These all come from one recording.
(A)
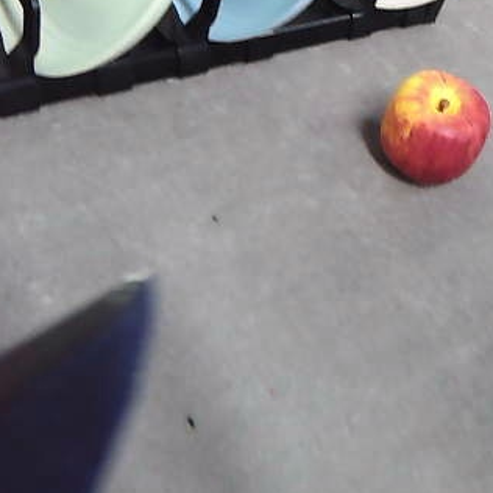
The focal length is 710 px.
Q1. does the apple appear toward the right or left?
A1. right

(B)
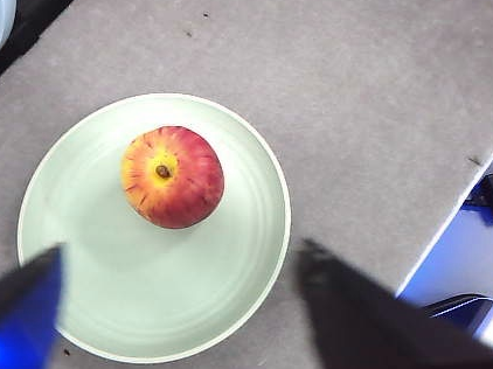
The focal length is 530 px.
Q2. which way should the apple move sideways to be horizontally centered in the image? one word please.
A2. right

